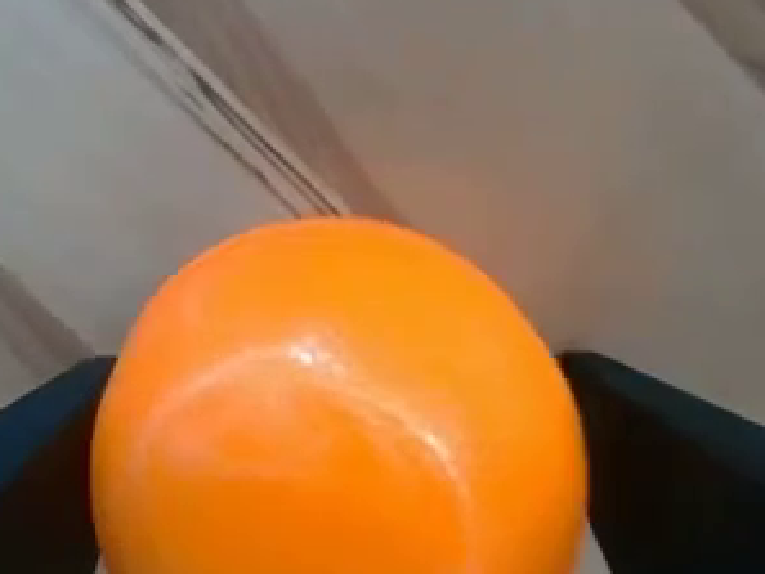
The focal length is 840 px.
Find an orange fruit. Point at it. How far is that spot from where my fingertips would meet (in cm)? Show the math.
Where the fingertips would meet: at (349, 391), depth ≈ 10.9 cm
Orange fruit: at (343, 459), depth ≈ 7.5 cm
Forward = object depth - fingertip depth = 7.5 - 10.9 = -3.4 cm
Right of the fingertips ≈ -0.4 cm
Down from the fingertips ≈ 0.0 cm
Distance = √(forward² + right² + down²) = √((-3.4)² + (-0.4)² + 0.0²) = 3.4 cm
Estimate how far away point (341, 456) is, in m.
0.075
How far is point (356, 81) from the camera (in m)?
0.105
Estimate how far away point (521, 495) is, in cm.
7.6
